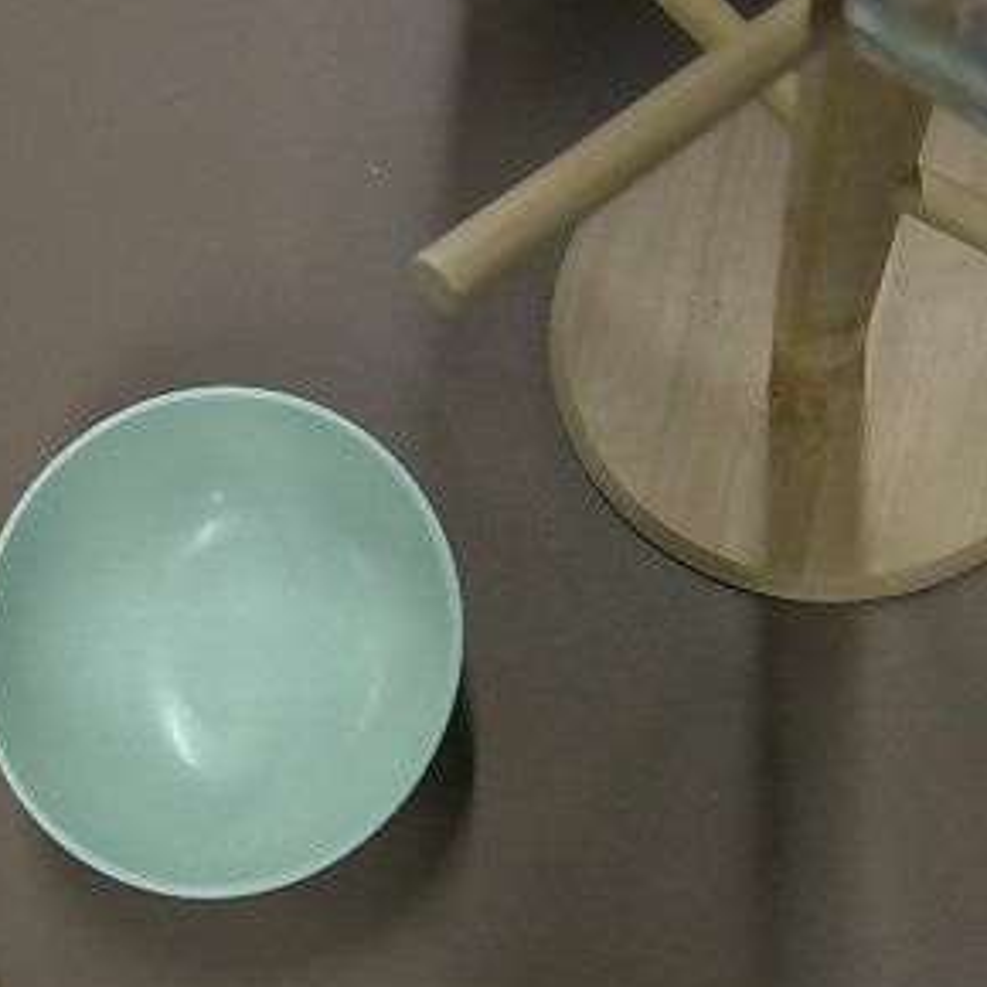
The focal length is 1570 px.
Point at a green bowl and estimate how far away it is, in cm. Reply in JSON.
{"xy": [219, 634], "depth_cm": 46.5}
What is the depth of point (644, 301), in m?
0.450
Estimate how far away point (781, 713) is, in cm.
42.5
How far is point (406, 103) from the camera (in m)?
0.496
